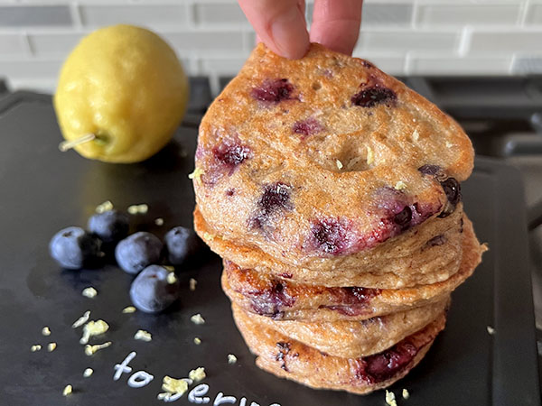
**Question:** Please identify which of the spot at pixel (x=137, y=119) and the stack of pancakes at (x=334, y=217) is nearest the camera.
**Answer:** stack of pancakes at (x=334, y=217)

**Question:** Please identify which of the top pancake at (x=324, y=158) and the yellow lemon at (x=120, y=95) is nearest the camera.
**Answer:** top pancake

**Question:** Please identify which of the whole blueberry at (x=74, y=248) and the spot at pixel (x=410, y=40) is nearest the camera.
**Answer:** whole blueberry at (x=74, y=248)

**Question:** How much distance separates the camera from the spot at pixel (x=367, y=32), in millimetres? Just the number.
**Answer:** 482

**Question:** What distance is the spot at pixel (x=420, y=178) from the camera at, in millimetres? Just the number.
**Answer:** 254

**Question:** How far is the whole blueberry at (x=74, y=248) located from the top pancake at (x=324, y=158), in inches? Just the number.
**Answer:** 4.3

